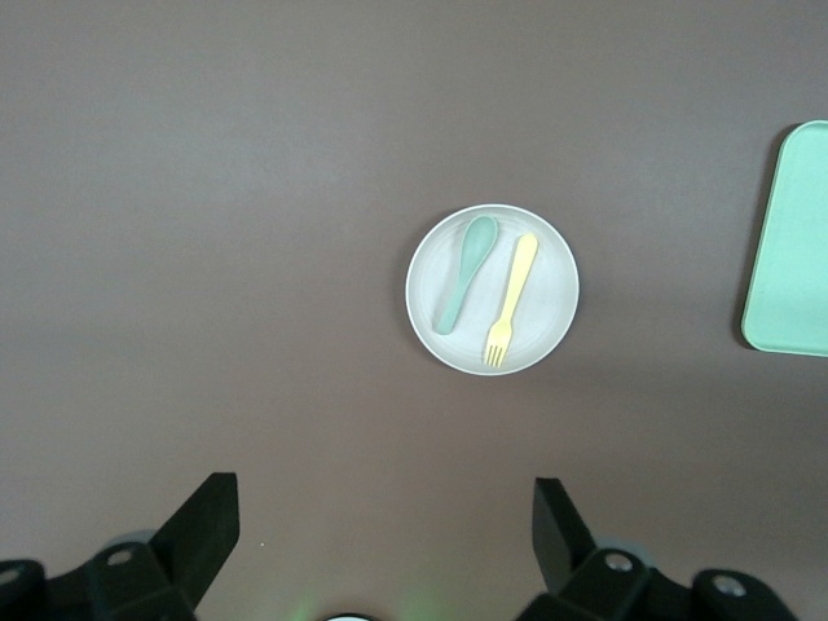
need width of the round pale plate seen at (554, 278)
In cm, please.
Just about 20.2 cm.
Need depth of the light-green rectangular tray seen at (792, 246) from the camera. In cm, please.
Estimated at 58.1 cm.
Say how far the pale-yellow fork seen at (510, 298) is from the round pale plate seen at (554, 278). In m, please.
~0.057 m
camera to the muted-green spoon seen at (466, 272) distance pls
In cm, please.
58.3 cm, roughly.
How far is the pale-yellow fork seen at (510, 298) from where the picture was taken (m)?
Around 0.593 m.
